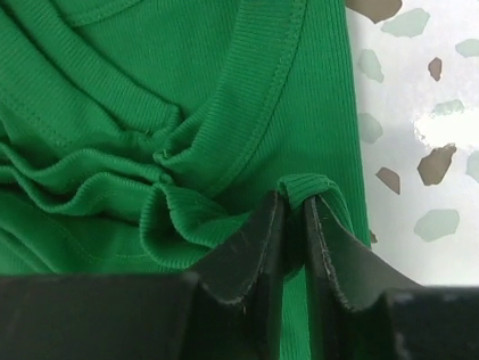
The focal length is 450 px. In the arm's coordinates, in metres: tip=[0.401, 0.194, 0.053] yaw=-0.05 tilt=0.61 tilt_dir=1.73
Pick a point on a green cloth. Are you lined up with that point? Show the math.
Green cloth: pixel (138, 60)
Where the gripper would land, going straight down: (293, 201)
Offset right in the image ≈ -0.065 m
Offset up in the image ≈ 0.043 m
Image right, in the arm's axes = (cos(yaw), sin(yaw)) = (cos(-0.05), sin(-0.05)) = (0.999, -0.050)
Image up, in the arm's axes = (-sin(yaw), cos(yaw)) = (0.050, 0.999)
Move = offset right · image right + offset up · image up = -0.065 · (0.999, -0.050) + 0.043 · (0.050, 0.999) = (-0.063, 0.046) m
New position = tip + move = (0.401, 0.194) + (-0.063, 0.046) = (0.338, 0.240) m
Distance to move = √((-0.063)² + 0.046²) = 0.078 m
Lined up (within 0.02 m)? 0.078 ≥ 0.02, so no
